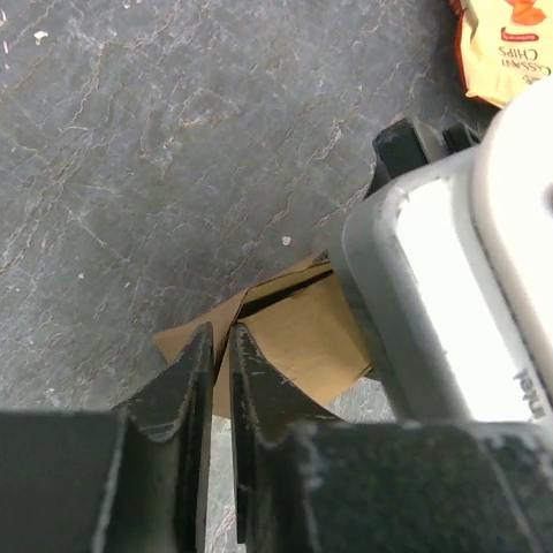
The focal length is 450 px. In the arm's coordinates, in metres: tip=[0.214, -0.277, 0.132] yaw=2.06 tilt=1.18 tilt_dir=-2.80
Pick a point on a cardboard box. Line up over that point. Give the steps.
Cardboard box: at (297, 317)
Going straight down, the gripper lands at: (220, 336)
Error right in the picture ≈ 0.035 m
Error up in the picture ≈ 0.011 m
Picture right, in the arm's axes = (cos(yaw), sin(yaw)) = (cos(2.06), sin(2.06)) = (-0.470, 0.883)
Picture up, in the arm's axes = (-sin(yaw), cos(yaw)) = (-0.883, -0.470)
Move = error right × picture right + error up × picture up = 0.035 × (-0.470, 0.883) + 0.011 × (-0.883, -0.470) = (-0.026, 0.026) m
New position = tip + move = (0.214, -0.277) + (-0.026, 0.026) = (0.188, -0.251) m
Distance to move = √((-0.026)² + 0.026²) = 0.037 m
Lined up to begin with (within 0.02 m)? 0.037 ≥ 0.02, so no
